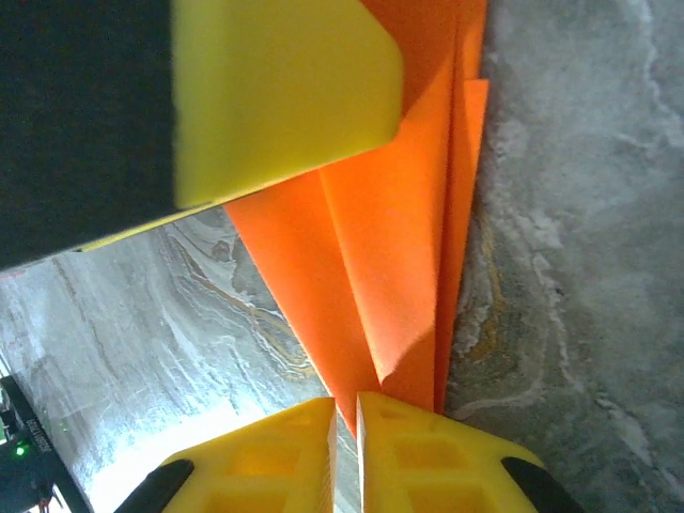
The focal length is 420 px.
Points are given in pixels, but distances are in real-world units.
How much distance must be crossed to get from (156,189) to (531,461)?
0.228 ft

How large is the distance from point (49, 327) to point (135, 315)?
148 millimetres

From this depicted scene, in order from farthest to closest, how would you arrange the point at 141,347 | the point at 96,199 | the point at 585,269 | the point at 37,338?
the point at 37,338 > the point at 141,347 > the point at 585,269 > the point at 96,199

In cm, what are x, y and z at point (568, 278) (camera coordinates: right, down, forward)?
(3.5, 0.3, 6.4)

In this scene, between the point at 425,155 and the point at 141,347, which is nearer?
the point at 425,155

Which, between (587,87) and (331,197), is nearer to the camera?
(587,87)

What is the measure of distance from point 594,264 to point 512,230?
1.3cm

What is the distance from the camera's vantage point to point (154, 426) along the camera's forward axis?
0.19 metres

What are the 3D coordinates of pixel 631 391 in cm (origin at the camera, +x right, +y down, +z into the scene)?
(4.3, 2.0, 6.2)

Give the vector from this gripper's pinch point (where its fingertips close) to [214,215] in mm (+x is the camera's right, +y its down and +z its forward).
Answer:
(-39, -48, 30)

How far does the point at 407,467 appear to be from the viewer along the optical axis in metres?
0.07

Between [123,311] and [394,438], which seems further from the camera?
[123,311]

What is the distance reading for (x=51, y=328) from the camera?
0.27 m

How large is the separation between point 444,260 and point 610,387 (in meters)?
0.03

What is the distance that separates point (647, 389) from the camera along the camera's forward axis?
0.06 metres

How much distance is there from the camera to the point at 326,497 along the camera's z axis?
55 mm

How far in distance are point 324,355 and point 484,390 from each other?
0.04 metres

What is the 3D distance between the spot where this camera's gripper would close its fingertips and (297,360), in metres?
0.02

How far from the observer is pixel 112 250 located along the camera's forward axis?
0.18 m

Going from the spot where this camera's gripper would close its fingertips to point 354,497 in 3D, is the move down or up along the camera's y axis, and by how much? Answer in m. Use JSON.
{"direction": "down", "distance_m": 0.027}

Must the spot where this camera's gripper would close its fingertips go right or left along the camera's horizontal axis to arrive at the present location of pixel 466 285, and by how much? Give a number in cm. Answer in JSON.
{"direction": "right", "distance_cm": 2.1}

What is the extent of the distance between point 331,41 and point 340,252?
45 mm

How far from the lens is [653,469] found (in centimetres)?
6.2

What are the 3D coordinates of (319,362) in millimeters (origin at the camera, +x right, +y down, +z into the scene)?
(-6, 25, 98)

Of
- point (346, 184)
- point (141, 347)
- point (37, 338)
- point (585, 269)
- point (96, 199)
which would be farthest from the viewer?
point (37, 338)

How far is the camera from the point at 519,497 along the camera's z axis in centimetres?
5.4

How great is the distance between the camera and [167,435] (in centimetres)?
18.2
